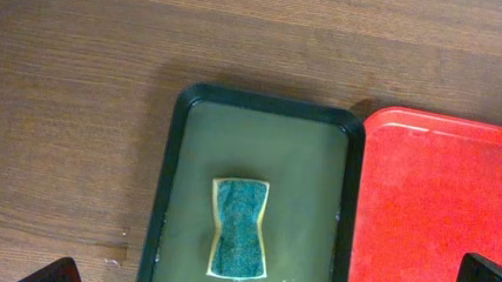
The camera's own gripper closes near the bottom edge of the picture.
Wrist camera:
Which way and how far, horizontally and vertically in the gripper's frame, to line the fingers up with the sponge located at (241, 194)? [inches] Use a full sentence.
It's 1.2 in to the left and 5.2 in down in the gripper's frame.
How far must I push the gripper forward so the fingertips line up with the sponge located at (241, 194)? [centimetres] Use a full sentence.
The approach depth from the fingertips to the sponge located at (241, 194) is about 23.3 cm.
